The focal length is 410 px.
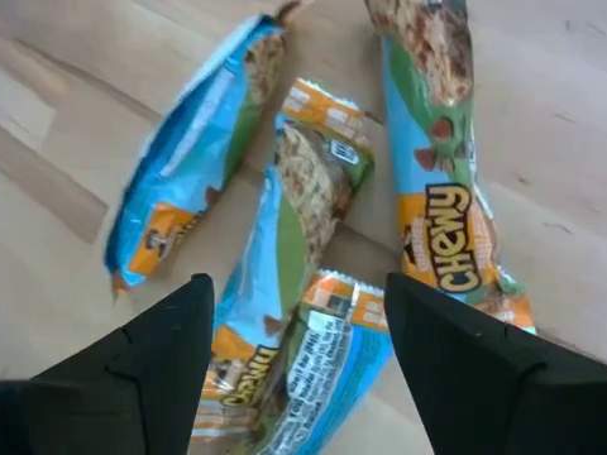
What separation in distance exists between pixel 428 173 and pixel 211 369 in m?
0.10

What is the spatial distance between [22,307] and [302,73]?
0.19m

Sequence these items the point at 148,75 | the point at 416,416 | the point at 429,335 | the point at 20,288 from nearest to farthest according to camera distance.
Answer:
1. the point at 429,335
2. the point at 416,416
3. the point at 148,75
4. the point at 20,288

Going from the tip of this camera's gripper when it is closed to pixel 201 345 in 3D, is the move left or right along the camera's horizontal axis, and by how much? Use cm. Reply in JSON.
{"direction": "left", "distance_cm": 2.4}

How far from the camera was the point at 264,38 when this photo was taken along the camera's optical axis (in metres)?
0.14

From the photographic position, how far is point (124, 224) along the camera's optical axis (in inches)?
5.94

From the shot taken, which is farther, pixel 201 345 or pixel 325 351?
pixel 325 351

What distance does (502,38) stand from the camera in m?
0.14

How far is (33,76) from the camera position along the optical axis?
198 millimetres

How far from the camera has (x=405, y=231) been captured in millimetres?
136

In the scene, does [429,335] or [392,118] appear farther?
[392,118]

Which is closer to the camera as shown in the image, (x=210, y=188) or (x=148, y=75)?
(x=210, y=188)

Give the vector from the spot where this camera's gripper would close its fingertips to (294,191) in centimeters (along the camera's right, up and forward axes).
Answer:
(-0.5, 2.9, 2.4)

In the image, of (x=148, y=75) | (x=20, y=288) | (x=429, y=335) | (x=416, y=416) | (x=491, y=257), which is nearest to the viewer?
(x=429, y=335)

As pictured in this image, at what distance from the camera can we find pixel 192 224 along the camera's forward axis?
16.8 centimetres

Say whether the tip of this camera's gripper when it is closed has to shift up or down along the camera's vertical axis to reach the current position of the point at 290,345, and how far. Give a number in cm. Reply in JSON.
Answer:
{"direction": "down", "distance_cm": 2.3}

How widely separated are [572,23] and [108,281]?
0.21 metres

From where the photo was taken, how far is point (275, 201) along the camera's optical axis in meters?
0.14

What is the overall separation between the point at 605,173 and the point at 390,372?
0.10 meters

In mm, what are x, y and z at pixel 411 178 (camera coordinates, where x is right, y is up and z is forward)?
(33, 15, 131)

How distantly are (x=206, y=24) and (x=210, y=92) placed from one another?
0.166ft

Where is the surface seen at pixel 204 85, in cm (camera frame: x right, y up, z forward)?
(-3.4, 4.9, 14.0)

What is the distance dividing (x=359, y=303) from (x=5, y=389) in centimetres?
12.1

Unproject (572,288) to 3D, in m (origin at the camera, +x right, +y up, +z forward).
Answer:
(0.085, -0.020, 0.138)

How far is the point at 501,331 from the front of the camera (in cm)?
7.7

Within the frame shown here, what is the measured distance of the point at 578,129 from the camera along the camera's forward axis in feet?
0.45

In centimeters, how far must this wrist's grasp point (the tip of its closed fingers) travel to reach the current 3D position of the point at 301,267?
2.7
